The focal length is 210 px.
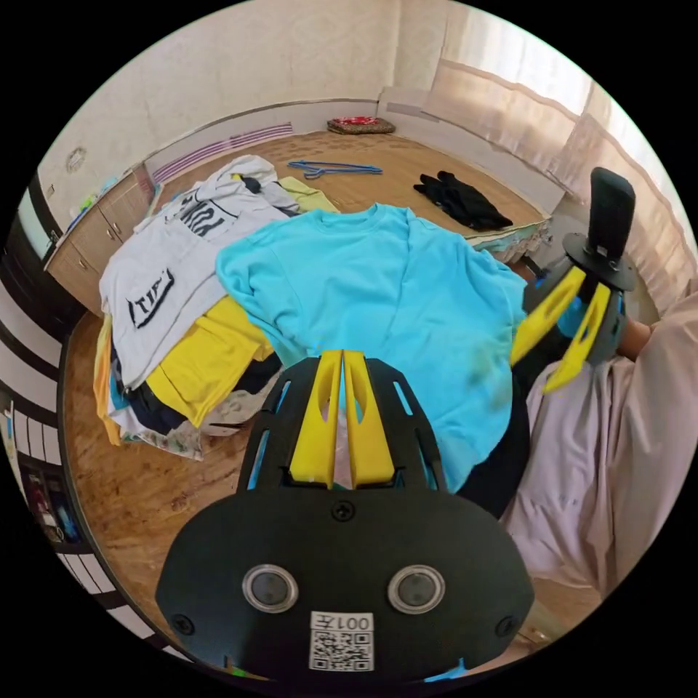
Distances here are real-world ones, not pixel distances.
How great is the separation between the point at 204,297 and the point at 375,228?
469 millimetres

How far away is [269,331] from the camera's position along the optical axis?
363 mm

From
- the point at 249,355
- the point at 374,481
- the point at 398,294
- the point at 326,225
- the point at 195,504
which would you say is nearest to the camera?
the point at 374,481

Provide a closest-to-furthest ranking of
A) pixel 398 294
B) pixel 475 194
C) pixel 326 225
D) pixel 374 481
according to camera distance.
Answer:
pixel 374 481, pixel 398 294, pixel 326 225, pixel 475 194

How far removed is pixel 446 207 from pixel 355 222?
0.418 m

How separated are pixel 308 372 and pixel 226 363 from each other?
1.115 feet

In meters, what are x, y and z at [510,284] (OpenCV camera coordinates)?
(0.393, -0.171, 0.398)

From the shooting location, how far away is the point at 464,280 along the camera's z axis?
1.422ft

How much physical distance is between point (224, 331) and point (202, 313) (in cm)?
6.9

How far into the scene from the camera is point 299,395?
8.9 cm

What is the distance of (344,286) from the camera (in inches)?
16.04

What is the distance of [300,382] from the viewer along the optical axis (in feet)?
0.315

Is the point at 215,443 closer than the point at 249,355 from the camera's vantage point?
No

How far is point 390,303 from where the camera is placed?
42.2 centimetres

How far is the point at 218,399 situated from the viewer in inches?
15.02

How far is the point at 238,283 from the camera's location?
32.0 centimetres

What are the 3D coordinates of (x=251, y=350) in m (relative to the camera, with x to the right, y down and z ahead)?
(-0.185, -0.006, 0.358)

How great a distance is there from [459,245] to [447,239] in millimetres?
40

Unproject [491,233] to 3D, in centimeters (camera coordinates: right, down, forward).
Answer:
(57.0, -49.1, 63.0)

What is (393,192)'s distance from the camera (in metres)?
0.688

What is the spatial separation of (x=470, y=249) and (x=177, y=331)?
2.371 ft

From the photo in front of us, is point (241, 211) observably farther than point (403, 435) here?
Yes

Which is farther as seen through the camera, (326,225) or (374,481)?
(326,225)
